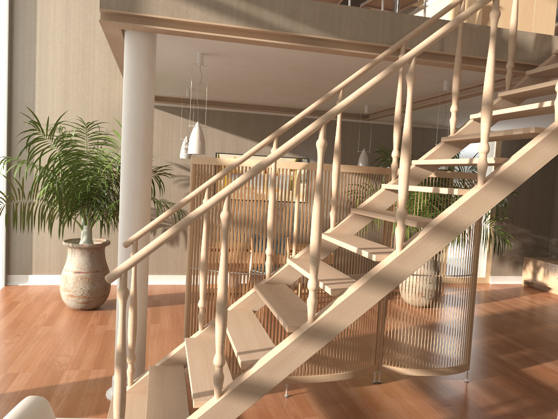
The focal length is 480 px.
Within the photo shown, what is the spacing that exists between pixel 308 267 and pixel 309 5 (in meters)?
1.71

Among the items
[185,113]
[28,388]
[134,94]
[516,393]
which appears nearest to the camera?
[134,94]

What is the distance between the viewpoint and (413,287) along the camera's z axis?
19.4ft

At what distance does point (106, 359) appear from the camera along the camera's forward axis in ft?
12.7

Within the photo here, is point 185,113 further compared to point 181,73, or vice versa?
point 185,113

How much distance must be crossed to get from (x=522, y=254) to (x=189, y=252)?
21.0 feet

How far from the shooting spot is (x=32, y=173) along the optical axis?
6038mm

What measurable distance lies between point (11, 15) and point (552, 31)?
239 inches

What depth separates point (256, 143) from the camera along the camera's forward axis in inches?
263

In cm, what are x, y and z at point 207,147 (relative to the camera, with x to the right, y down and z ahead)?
(-97, -83, 652)

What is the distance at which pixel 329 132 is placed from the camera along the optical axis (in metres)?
6.91

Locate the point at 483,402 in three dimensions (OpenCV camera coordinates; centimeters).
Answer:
(147, 138, 346)

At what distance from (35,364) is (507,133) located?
12.0 feet

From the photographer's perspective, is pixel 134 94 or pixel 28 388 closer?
pixel 134 94

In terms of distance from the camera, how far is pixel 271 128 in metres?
6.71

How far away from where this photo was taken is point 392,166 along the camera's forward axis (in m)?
3.28

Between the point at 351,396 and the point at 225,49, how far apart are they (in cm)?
272

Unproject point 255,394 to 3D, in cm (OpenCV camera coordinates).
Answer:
(-10, 83, 218)

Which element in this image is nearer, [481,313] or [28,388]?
[28,388]

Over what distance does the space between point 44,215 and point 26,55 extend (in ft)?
7.45

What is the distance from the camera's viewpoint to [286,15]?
10.3ft

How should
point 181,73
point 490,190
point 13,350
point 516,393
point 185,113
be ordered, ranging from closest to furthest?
point 490,190
point 516,393
point 13,350
point 181,73
point 185,113

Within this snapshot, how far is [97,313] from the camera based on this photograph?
5.07 m
